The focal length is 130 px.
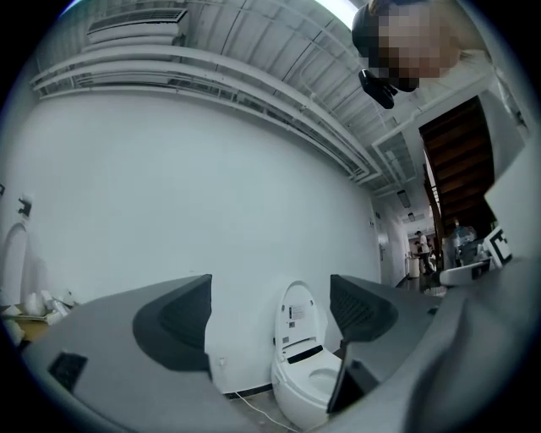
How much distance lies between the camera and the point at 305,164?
144.2 centimetres

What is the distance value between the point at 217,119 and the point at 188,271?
4.311 ft

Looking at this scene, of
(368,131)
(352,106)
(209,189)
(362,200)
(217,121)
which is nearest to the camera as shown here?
(209,189)

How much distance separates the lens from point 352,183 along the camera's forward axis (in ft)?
6.530

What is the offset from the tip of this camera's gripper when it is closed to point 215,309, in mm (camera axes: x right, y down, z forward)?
(-334, 502, 503)

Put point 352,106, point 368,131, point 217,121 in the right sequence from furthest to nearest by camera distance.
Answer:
point 368,131 > point 352,106 > point 217,121

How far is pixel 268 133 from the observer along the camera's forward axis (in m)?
1.299

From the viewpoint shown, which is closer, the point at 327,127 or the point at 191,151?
the point at 191,151

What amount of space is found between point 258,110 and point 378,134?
1763 mm

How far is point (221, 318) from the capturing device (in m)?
0.609

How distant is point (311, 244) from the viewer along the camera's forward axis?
1.109m

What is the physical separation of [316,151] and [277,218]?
4.307 feet

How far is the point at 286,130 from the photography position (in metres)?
1.497

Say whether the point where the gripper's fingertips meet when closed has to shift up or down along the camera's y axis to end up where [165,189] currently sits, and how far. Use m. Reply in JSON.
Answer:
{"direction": "up", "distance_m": 0.220}

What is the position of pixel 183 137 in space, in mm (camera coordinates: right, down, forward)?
(-704, -626, 812)

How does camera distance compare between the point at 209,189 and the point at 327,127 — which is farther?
the point at 327,127

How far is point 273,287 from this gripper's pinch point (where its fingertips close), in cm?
84.6

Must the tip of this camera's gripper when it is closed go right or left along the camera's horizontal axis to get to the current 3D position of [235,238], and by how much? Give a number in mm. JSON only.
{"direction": "left", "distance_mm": 244}

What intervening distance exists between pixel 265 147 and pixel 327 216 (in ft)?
3.237

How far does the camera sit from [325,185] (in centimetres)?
151.4

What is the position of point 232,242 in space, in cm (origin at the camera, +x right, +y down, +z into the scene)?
(-25.4, 17.4, 78.9)

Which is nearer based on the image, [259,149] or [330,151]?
[259,149]

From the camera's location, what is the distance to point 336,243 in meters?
1.299

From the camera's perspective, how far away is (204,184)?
2.646 feet

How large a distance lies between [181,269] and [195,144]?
0.909 m

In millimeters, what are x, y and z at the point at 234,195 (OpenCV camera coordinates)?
(-266, -140, 892)

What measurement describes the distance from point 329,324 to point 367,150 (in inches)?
94.86
